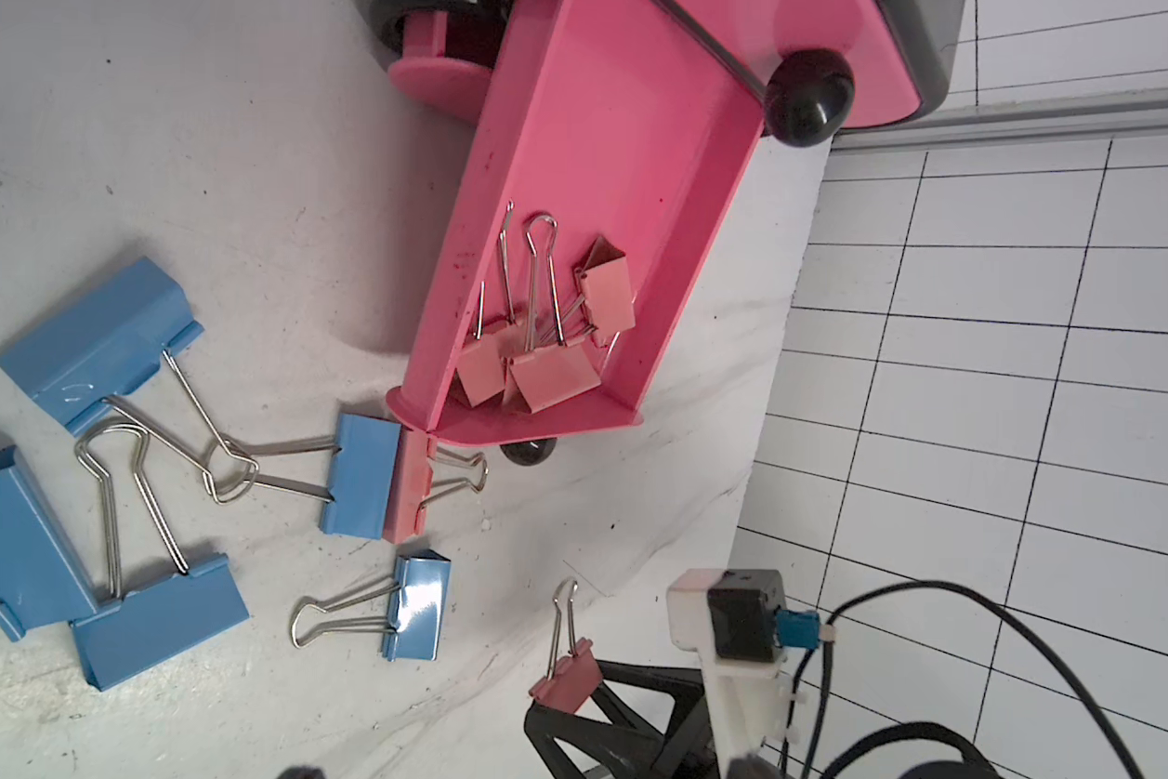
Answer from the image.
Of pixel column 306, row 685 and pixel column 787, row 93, pixel column 787, row 93 is higher.
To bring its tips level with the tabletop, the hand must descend eighteen centimetres.
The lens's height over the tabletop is twenty-three centimetres.
